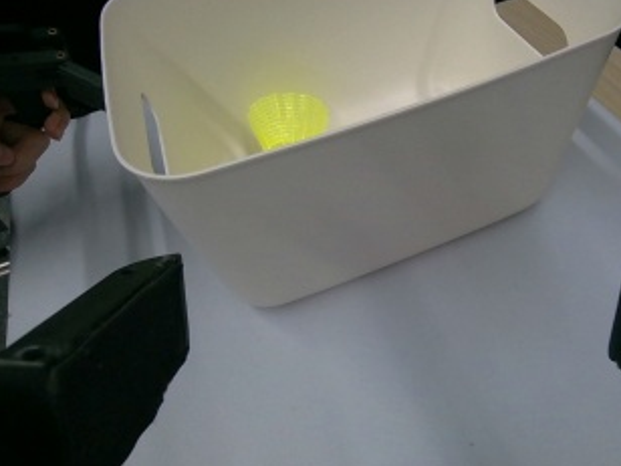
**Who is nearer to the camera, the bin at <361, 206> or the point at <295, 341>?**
the bin at <361, 206>

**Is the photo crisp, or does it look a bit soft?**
It looks a bit soft, with little fine detail.

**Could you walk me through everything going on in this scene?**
An off-white bin with cut-out handles sits on a pale surface, and a bright yellow, textured, cup-like object is inside it. Dark gripper parts reach in from the lower left and right edges. At the upper left, a hand is next to another dark device.

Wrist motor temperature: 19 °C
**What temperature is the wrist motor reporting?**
19 °C

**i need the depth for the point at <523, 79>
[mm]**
approx. 191 mm

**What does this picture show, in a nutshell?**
It shows a gripper's view of an off-white bin holding a bright yellow, ribbed-looking object on a pale surface.

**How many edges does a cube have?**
Twelve edges

